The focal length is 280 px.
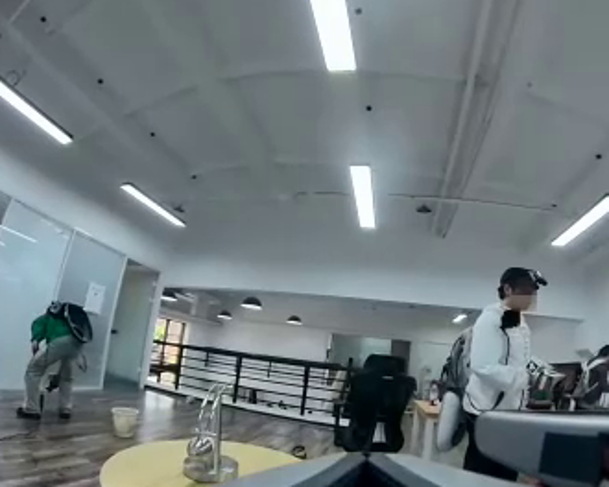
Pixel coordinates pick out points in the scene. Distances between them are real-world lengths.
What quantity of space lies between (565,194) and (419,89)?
245.4 centimetres

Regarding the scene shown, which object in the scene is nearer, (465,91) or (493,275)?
(465,91)

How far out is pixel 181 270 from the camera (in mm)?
5749

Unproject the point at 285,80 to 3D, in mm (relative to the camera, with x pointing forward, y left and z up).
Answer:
(2999, 252, 1775)

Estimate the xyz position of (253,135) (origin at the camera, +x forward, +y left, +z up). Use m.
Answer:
(3.814, 0.690, 1.444)

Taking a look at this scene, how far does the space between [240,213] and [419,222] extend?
11.273ft

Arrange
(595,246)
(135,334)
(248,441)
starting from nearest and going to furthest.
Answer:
1. (248,441)
2. (595,246)
3. (135,334)

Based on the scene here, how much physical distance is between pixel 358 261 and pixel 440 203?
163.9 centimetres

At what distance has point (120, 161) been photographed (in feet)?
14.741

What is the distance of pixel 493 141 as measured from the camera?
2.550 metres

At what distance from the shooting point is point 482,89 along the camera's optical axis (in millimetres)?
2287

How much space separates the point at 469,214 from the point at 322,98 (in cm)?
281.5

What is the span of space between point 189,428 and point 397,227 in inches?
174.94

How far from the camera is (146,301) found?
540.6 cm

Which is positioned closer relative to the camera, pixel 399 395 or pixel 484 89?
pixel 399 395

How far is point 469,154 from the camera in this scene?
9.952 ft

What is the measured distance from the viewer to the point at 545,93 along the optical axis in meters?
1.973

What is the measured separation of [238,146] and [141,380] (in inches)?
181.69

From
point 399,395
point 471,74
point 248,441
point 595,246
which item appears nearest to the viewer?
point 399,395

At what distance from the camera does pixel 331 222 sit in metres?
5.136

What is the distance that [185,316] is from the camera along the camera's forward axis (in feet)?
20.128

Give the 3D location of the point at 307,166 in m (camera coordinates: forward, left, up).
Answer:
(4.212, -0.025, 1.130)

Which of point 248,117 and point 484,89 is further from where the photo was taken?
point 248,117
